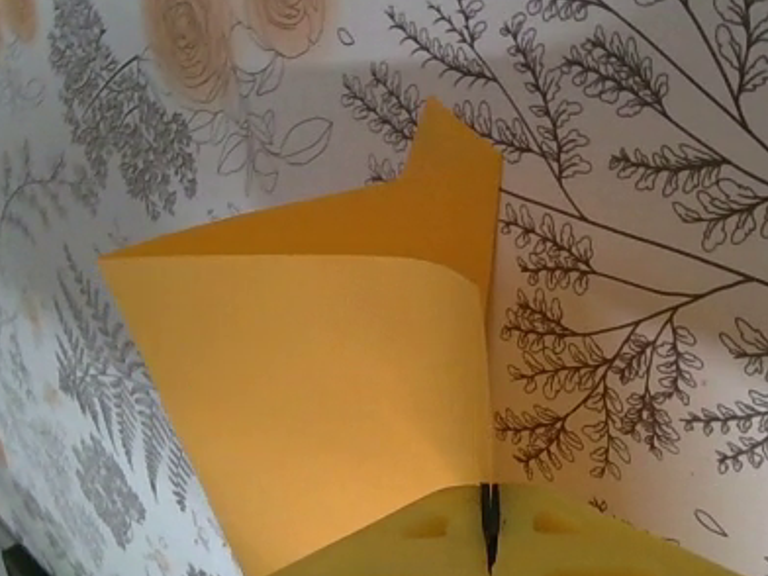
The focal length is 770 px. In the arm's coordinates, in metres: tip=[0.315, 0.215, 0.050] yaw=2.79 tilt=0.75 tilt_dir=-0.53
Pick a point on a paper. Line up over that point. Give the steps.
Paper: pixel (310, 336)
Spot straight below the gripper: (651, 400)
Offset right in the picture: about -0.043 m
Offset up in the picture: about 0.009 m
Picture right, in the arm's axes = (cos(yaw), sin(yaw)) = (cos(2.79), sin(2.79)) = (-0.939, 0.344)
Picture up, in the arm's axes = (-sin(yaw), cos(yaw)) = (-0.344, -0.939)
Move = offset right * picture right + offset up * picture up = -0.043 * (-0.939, 0.344) + 0.009 * (-0.344, -0.939) = (0.037, -0.023) m
New position = tip + move = (0.315, 0.215) + (0.037, -0.023) = (0.352, 0.192) m
Distance to move = sqrt(0.037^2 + (-0.023)^2) = 0.044 m
Lined up before moving (within 0.02 m)? 0.044 >= 0.02, so no
